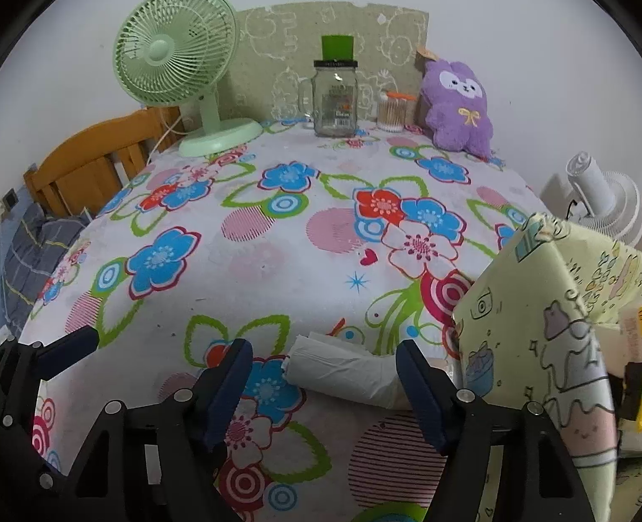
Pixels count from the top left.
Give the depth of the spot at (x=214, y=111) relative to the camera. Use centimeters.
39.3 centimeters.
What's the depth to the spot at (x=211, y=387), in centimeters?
7.6 centimeters.
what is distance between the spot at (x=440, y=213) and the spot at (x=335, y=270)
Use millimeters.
137 millimeters.
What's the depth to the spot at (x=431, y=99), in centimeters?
37.4 centimeters.
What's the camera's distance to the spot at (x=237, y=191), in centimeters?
28.6 centimeters.
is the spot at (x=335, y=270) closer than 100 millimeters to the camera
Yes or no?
No.
